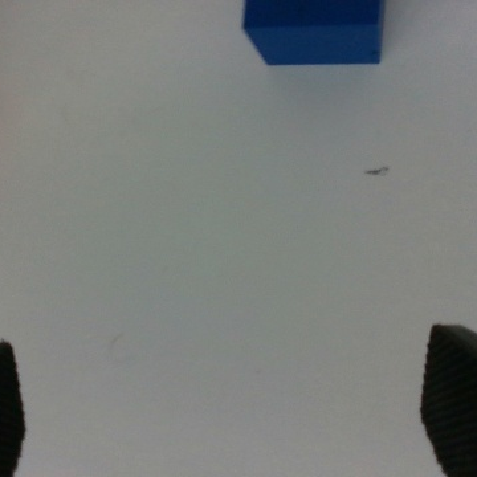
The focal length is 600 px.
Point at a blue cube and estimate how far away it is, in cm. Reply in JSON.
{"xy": [314, 31], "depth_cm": 22.9}
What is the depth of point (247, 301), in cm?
28.1
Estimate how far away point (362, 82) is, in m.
0.27
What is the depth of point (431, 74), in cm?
26.0
